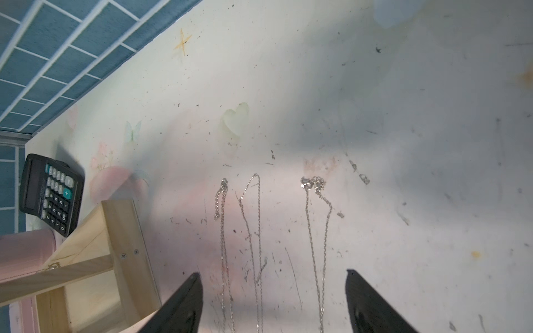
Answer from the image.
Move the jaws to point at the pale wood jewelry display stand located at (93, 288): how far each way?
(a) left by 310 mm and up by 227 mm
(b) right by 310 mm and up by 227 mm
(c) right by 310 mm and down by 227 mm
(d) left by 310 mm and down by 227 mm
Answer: (d)
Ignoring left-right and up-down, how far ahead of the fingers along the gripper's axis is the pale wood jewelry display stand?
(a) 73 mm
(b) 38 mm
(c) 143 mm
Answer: (c)
